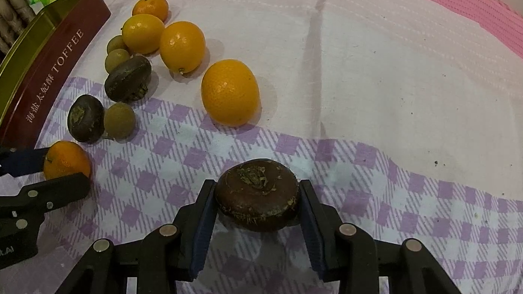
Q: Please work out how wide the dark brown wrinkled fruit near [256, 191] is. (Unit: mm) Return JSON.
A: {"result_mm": 38}
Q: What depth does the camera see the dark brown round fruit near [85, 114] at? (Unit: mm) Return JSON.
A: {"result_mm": 139}
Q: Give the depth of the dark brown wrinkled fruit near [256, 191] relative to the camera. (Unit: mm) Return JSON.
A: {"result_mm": 98}
